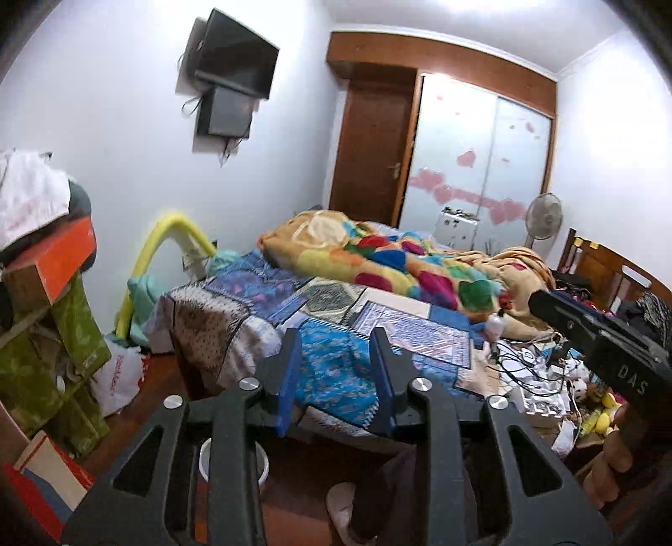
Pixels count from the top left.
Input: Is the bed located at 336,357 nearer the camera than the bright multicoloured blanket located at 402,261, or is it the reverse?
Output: The bed.
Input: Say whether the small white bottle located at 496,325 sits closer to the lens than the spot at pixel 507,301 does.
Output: Yes.
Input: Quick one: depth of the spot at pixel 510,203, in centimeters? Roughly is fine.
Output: 214cm.
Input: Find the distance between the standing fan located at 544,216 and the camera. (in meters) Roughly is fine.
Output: 1.61m.
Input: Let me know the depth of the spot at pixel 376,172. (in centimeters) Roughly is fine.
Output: 299cm.
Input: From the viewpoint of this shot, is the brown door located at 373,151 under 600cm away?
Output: Yes.
